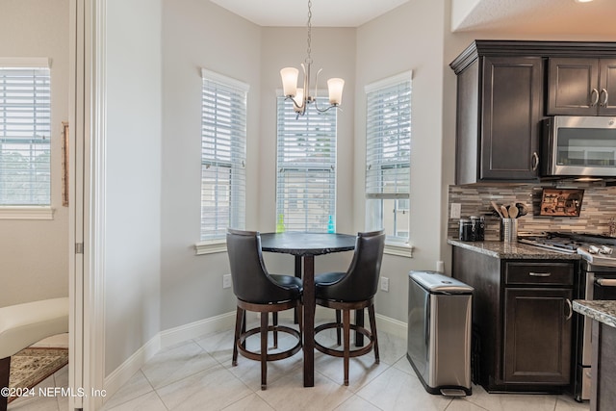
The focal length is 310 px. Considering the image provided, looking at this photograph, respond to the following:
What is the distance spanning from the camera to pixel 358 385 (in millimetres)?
2039

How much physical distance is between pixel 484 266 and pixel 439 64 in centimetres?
163

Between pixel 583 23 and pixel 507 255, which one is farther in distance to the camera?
pixel 583 23

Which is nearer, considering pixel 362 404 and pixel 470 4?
pixel 362 404

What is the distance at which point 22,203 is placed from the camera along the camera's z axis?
8.24 feet

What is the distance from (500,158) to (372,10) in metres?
1.77

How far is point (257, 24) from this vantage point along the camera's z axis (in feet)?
10.0

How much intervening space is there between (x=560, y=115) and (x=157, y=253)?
317 centimetres

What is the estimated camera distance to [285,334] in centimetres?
282

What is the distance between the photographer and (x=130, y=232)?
210cm

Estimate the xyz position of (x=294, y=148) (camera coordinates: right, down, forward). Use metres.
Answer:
(-0.14, -0.58, 3.13)

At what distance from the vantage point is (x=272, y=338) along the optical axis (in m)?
2.73

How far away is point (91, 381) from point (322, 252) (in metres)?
1.54

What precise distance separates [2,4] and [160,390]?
3189mm

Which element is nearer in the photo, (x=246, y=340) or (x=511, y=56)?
(x=511, y=56)

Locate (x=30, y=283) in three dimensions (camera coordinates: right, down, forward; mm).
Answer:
(-2288, 642, 2525)

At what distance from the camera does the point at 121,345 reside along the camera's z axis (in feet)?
6.69

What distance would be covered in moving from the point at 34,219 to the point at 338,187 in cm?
263

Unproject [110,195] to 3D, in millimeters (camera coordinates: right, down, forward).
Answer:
(-1224, -60, 1896)

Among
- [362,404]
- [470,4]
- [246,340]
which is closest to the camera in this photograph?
[362,404]

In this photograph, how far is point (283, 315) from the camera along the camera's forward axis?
10.3 ft

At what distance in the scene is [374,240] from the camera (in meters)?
2.05

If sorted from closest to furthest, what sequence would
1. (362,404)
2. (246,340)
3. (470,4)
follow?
(362,404) → (470,4) → (246,340)
